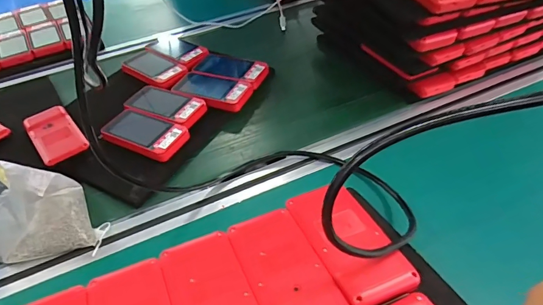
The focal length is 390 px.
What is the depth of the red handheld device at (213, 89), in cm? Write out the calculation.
Edges: (175, 84), (249, 98)
Actual size ≈ 11.8 cm
Size in the image = √((249 − 175)² + (98 − 84)²) = 75 px
Depth = focal length × actual size ÷ size in the image = 390 × 11.8 ÷ 75 = 61.4 cm
